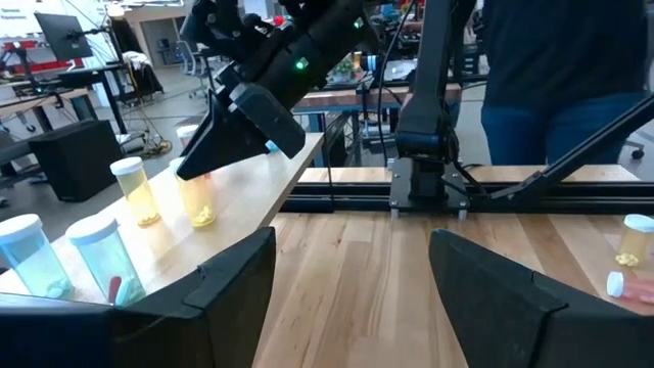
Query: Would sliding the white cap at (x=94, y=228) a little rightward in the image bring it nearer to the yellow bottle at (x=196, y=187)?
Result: Yes
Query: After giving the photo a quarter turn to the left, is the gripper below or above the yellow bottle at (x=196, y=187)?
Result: Above
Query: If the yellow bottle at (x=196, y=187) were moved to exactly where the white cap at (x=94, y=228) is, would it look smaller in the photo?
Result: No
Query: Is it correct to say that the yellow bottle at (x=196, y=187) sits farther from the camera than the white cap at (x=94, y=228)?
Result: Yes
